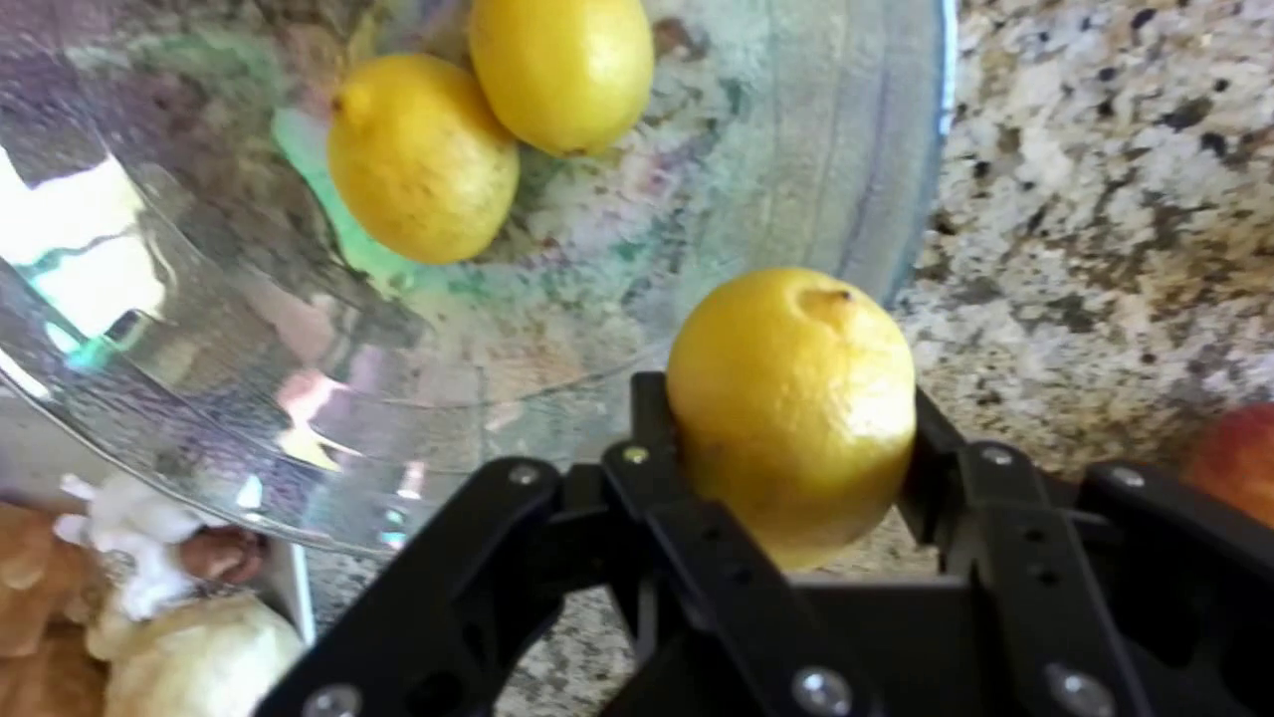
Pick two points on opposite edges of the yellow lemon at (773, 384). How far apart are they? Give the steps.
True size ≈ 5.3 cm
Opposite edges: (694, 309), (896, 500)
Apparent size = √((896 − 694)² + (500 − 309)²) = 278 px
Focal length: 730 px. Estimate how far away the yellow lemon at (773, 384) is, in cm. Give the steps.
Depth = focal length × true size / apparent size = 730 × 5.3 / 278 = 13.9 cm
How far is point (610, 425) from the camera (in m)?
0.281
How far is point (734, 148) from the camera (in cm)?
28.0
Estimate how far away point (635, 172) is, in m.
0.288
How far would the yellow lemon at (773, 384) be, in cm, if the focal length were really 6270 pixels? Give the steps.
Depth = focal length × true size / apparent size = 6270 × 5.3 / 278 = 119.5 cm
